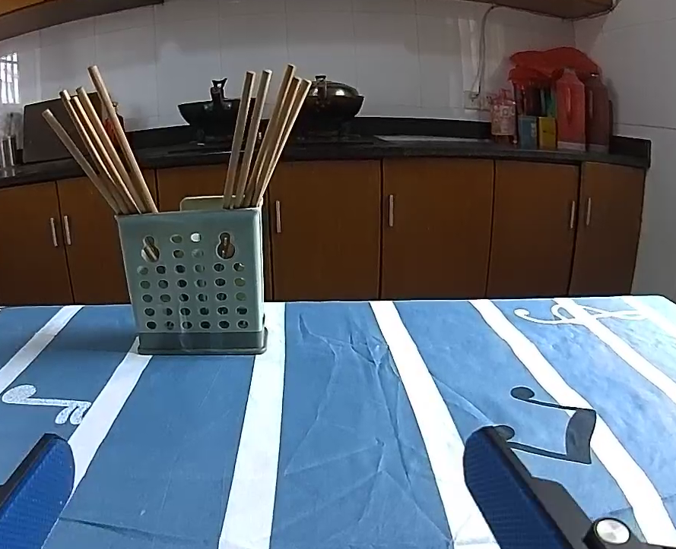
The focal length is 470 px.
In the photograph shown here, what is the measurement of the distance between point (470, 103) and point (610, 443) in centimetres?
204.5

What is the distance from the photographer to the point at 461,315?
553mm

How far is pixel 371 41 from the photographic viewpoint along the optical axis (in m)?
1.951

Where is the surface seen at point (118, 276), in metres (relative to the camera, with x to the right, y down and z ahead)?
(-0.788, -0.001, 1.568)

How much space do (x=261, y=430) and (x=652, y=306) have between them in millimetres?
600

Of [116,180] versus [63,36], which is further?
[63,36]

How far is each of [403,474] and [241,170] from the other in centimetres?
26.7

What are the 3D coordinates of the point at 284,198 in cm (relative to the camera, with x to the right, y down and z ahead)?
(-17.7, -25.5, 155.7)

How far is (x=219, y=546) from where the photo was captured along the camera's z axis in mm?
223

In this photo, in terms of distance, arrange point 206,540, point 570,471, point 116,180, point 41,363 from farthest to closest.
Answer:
1. point 41,363
2. point 116,180
3. point 570,471
4. point 206,540

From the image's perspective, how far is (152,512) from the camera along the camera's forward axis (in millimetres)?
242

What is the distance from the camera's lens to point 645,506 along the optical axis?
9.36 inches

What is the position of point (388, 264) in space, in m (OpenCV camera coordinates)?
(0.178, -0.036, 1.666)

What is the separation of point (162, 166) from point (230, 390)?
1.285 m

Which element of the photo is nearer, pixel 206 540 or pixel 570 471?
pixel 206 540

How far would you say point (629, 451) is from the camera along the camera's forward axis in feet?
0.968

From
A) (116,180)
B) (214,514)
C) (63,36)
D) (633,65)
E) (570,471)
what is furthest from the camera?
(63,36)

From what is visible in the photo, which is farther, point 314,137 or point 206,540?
point 314,137

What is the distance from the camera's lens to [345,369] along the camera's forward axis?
1.397 feet

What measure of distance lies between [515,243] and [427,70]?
91.1cm

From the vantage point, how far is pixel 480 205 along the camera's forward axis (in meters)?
1.629

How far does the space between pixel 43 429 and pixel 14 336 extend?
0.730 ft

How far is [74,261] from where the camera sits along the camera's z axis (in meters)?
1.530
